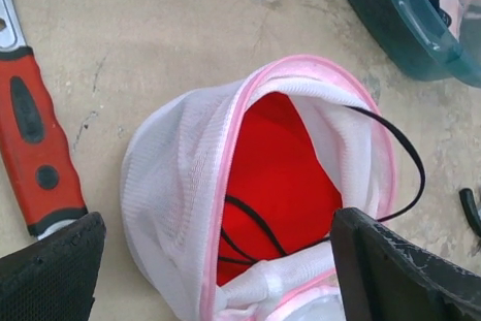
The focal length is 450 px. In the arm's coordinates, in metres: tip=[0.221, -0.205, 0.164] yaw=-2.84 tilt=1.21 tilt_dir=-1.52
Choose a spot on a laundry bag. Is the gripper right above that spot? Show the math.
Laundry bag: pixel (261, 152)
Spot straight below the gripper: (90, 246)
Gap right in the picture ~ 0.097 m
Gap up in the picture ~ 0.066 m
Picture right, in the arm's axes = (cos(yaw), sin(yaw)) = (cos(-2.84), sin(-2.84)) = (-0.955, -0.297)
Picture up, in the arm's axes = (-sin(yaw), cos(yaw)) = (0.297, -0.955)
Move = gap right * picture right + gap up * picture up = 0.097 * (-0.955, -0.297) + 0.066 * (0.297, -0.955) = (-0.073, -0.092) m
New position = tip + move = (0.221, -0.205) + (-0.073, -0.092) = (0.148, -0.297) m
Length of the move = sqrt((-0.073)**2 + (-0.092)**2) = 0.117 m
Lined up (within 0.02 m)? 0.117 >= 0.02, so no
